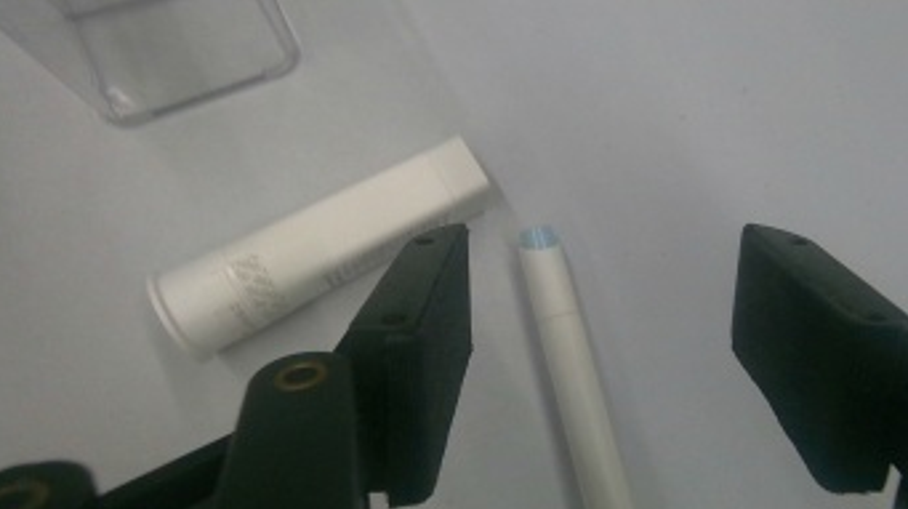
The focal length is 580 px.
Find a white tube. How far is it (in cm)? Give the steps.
Position in the image: (225, 294)
Edges: (164, 324), (478, 167)
Size in pixels = √((478 − 164)² + (324 − 167)²) = 351 px
True size ≈ 8.7 cm
Depth = focal length × true size ÷ size in pixels = 580 × 8.7 ÷ 351 = 14.4 cm
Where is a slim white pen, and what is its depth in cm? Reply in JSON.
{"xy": [563, 331], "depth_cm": 16.4}
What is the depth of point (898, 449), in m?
0.07
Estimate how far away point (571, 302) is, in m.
0.17
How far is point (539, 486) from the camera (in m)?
0.16
